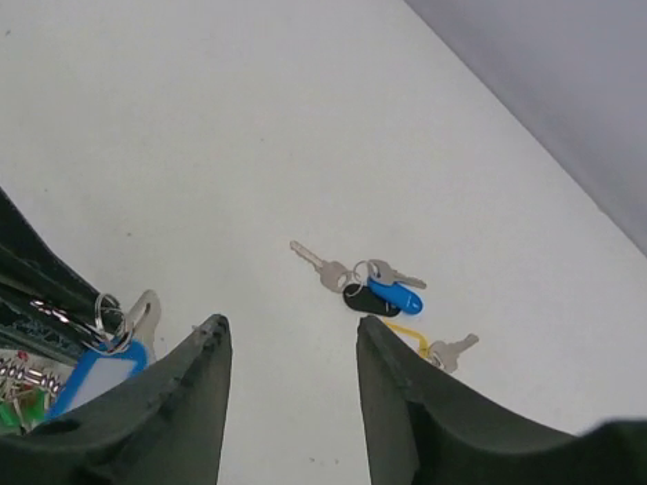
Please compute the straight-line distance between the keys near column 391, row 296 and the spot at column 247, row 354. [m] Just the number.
0.124
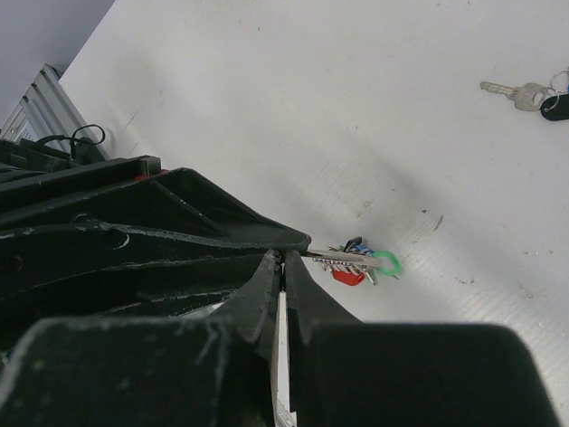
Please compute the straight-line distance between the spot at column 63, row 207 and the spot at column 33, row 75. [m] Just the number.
0.679
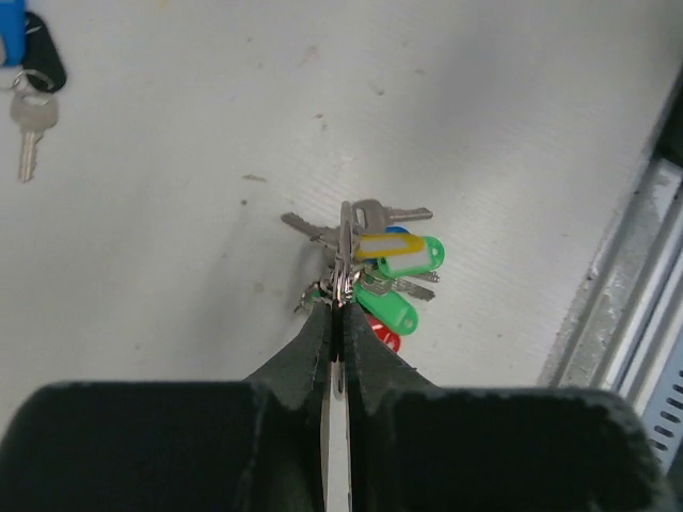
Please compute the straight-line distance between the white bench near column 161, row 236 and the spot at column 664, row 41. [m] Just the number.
0.366
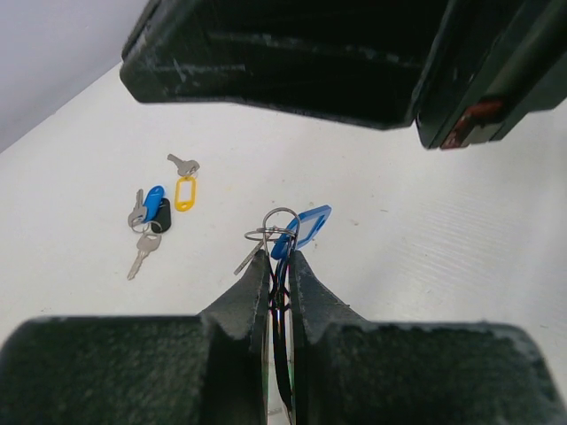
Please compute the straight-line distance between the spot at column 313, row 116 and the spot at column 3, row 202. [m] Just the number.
0.494
